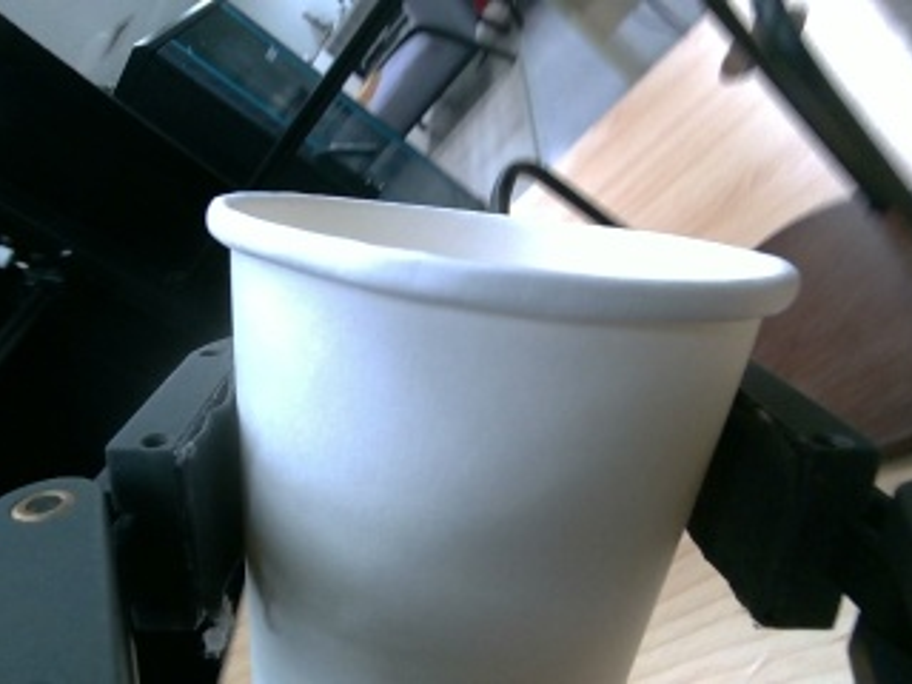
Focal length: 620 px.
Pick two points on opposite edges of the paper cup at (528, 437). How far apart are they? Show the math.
Actual size: about 5.3 cm
Endpoints: (243, 437), (716, 437)
Size in the image = 716 - 243 = 473 px
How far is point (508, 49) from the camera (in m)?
3.164
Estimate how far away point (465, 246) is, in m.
0.101
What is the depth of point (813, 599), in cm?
6.9
